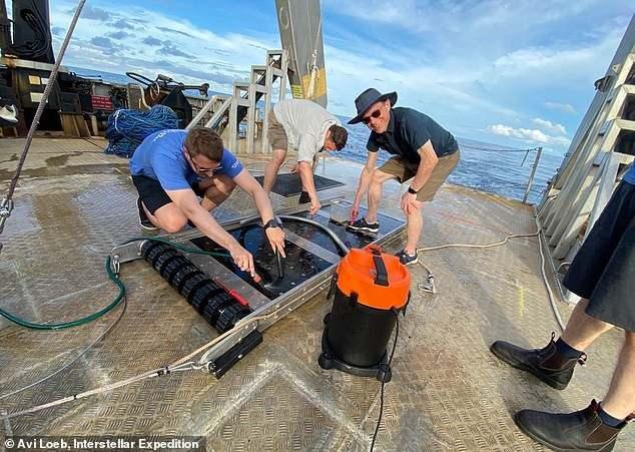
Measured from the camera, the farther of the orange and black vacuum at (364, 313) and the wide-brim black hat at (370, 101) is the wide-brim black hat.
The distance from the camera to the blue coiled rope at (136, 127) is 381 cm.
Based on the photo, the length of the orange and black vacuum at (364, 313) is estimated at 47 cm.
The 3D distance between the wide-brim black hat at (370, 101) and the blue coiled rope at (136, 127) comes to 286 cm.
